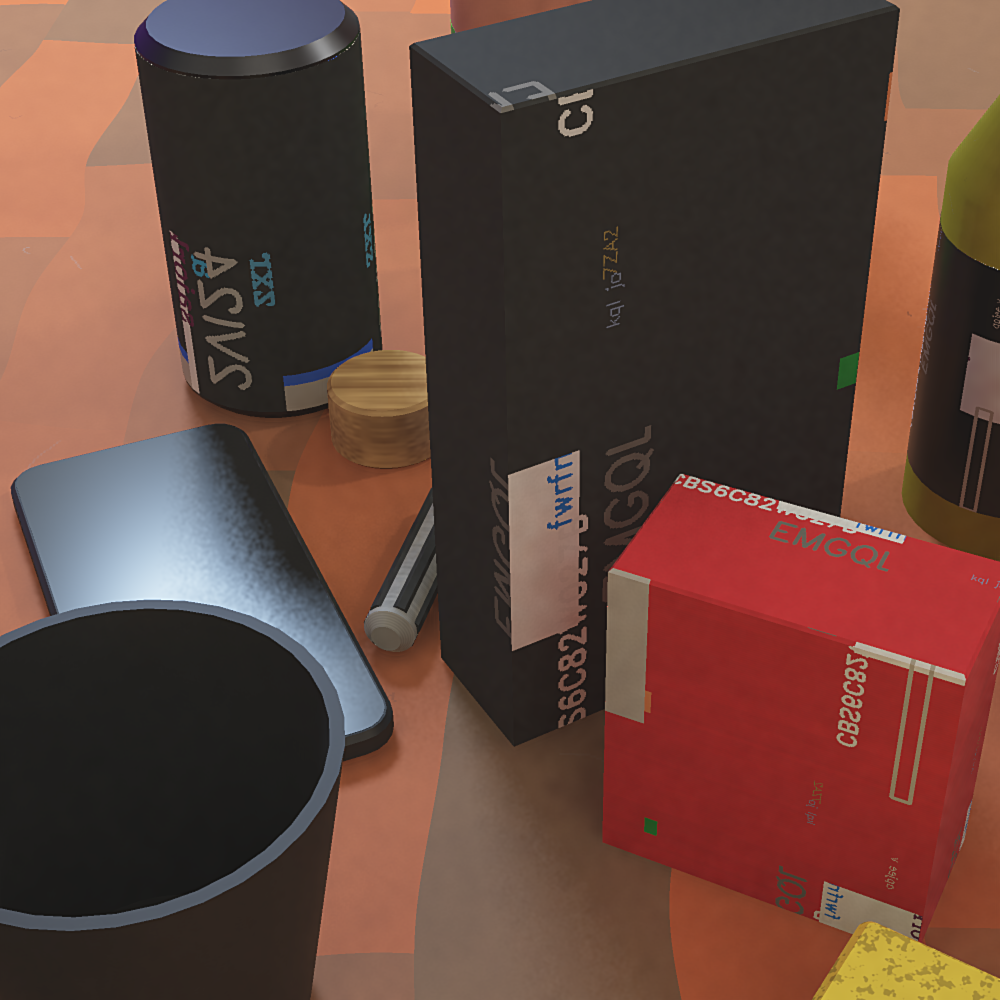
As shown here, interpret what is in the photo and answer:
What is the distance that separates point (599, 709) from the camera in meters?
0.46

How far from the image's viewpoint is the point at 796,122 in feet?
1.28

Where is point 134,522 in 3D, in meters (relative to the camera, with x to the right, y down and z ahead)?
(-0.106, 0.007, 0.520)

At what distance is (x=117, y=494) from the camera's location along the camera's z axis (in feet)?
1.74

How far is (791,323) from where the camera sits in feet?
1.39

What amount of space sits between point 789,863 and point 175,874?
0.456ft

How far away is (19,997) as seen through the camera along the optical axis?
335 mm

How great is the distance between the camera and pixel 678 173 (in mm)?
382

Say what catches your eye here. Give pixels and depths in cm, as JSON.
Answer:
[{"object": "can", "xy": [262, 195], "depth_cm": 52.5}]

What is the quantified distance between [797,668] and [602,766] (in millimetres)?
94

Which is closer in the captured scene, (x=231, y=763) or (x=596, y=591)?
(x=231, y=763)

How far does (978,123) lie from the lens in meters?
0.47

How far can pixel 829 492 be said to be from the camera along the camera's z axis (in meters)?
0.47

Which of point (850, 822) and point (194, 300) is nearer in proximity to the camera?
point (850, 822)

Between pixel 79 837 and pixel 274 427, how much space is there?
0.658 ft

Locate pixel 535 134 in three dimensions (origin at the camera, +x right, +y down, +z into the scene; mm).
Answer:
(7, -73, 358)

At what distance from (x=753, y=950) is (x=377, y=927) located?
0.09 m
